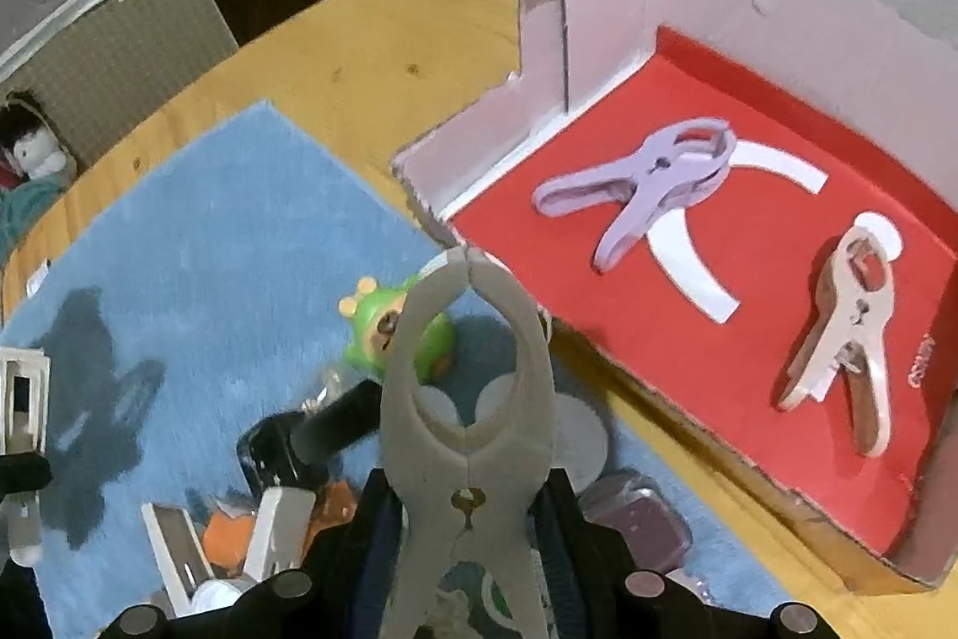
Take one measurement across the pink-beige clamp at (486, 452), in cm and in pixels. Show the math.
Actual span ≈ 3.7 cm
Edge pixels: (382, 452), (551, 452)
Span in the image = 551 − 382 = 169 px
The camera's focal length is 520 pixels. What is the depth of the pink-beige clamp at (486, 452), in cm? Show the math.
Distance from the camera = focal length × actual span ÷ span in the image = 520 × 3.7 ÷ 169 = 11.4 cm
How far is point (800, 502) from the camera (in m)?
0.126
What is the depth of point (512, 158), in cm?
26.7
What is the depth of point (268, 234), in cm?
27.5
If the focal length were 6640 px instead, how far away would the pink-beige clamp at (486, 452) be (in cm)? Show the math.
Distance from the camera = focal length × actual span ÷ span in the image = 6640 × 3.7 ÷ 169 = 145.4 cm
